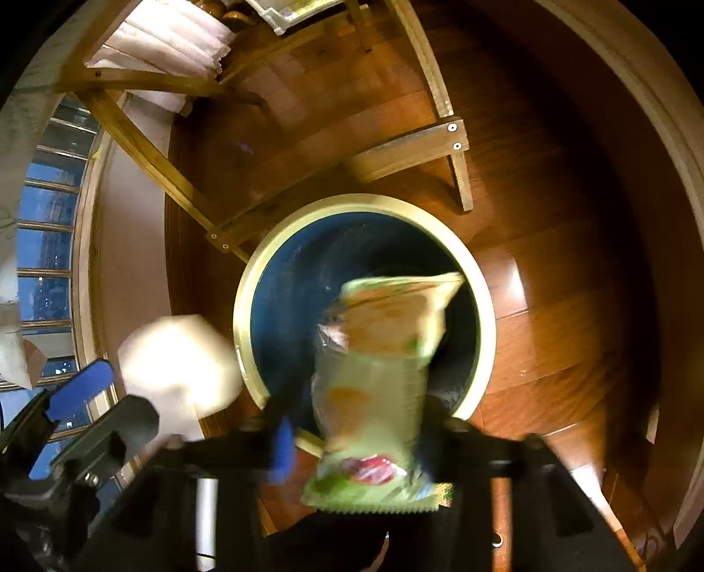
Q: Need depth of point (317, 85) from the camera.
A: roughly 0.511 m
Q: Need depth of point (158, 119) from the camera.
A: roughly 0.524 m
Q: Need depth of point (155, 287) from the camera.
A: roughly 0.522 m
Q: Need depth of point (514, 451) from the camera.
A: roughly 0.063 m
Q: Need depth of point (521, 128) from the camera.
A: roughly 0.348 m
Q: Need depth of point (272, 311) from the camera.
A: roughly 0.290 m
